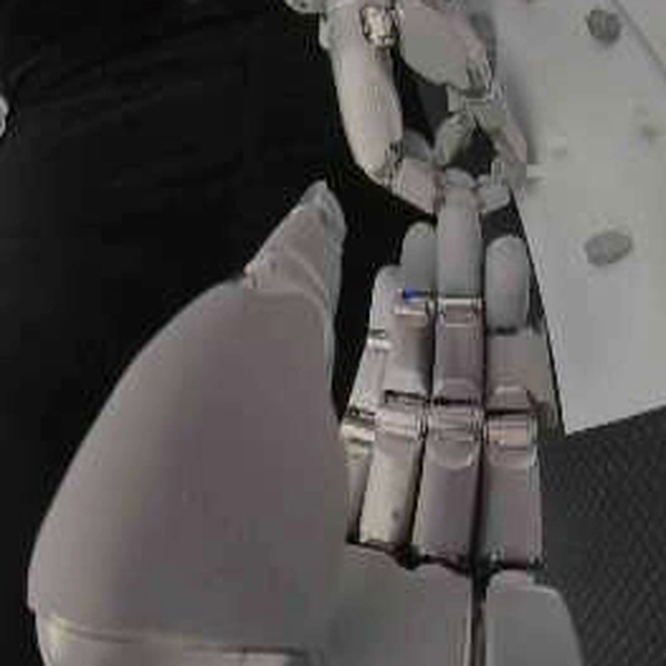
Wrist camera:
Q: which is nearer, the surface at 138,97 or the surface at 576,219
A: The surface at 576,219
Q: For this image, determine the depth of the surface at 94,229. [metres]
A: Roughly 0.846m
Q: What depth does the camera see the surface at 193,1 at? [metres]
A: Roughly 1.173m
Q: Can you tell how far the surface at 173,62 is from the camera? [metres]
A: Roughly 1.108m
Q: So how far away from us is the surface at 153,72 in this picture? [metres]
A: Roughly 1.096m
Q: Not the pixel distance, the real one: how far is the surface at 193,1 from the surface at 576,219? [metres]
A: Roughly 1.658m
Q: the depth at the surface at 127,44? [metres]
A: Roughly 1.145m
